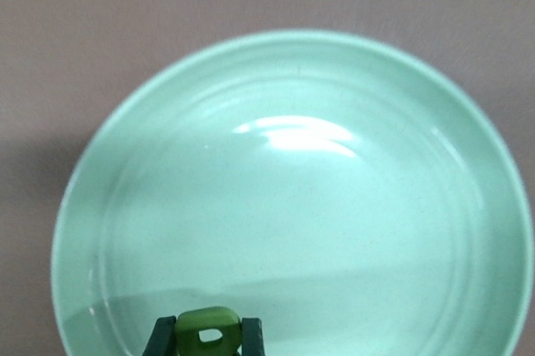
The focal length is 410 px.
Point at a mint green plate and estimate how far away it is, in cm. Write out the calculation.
Pixel: (303, 180)
Endpoints: (67, 190), (532, 251)
Size in the image = sqrt((532 - 67)**2 + (251 - 190)**2) = 469 px
Real size ~ 18.8 cm
Depth = focal length * real size / size in the image = 410 * 18.8 / 469 = 16.4 cm
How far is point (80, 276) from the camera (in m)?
0.171
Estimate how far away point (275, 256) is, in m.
0.186
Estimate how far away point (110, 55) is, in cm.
17.6
